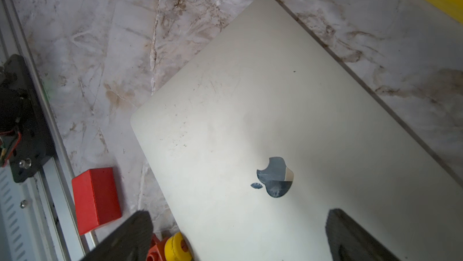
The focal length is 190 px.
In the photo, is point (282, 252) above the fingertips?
no
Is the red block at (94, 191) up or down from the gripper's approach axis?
down
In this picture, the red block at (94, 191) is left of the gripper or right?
left
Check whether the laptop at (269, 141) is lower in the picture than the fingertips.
no
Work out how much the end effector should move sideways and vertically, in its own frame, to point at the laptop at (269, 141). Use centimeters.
right by 2.8; down by 2.5
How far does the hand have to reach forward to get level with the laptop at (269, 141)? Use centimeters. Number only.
9.5
